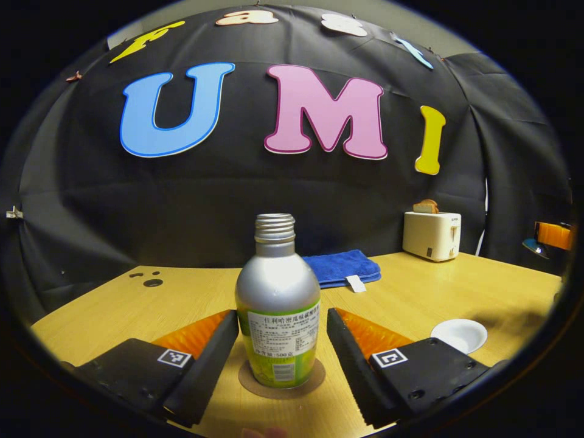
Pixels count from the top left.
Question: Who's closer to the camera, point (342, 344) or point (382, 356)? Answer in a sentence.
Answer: Pretty sure it's point (382, 356).

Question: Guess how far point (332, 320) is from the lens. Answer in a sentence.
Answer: The depth is 12.9 cm.

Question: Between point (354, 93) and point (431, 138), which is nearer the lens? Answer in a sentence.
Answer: The closer one is point (354, 93).

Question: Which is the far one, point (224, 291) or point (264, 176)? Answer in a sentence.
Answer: Point (264, 176) is the farther one.

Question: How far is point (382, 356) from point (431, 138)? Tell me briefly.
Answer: Somewhere around 72.2 cm.

